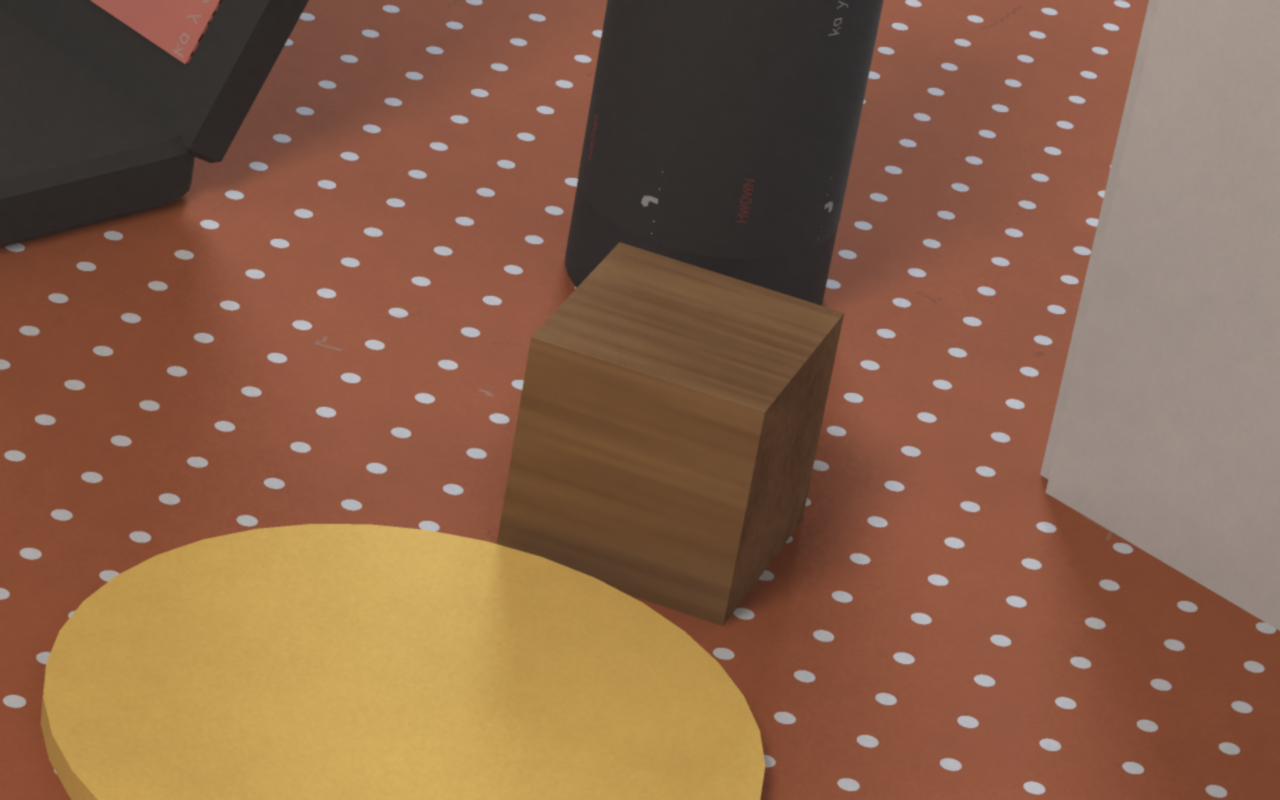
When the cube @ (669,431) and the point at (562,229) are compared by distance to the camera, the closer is the cube @ (669,431).
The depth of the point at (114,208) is 73.8 cm.
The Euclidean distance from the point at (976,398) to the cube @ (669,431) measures 9.5 cm.
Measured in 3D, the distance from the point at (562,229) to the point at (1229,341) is 13.0 cm.
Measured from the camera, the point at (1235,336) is 67.9 cm away.
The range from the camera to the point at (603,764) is 62.1 cm.
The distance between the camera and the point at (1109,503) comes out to 70.4 cm.
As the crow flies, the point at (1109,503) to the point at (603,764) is 11.6 cm.
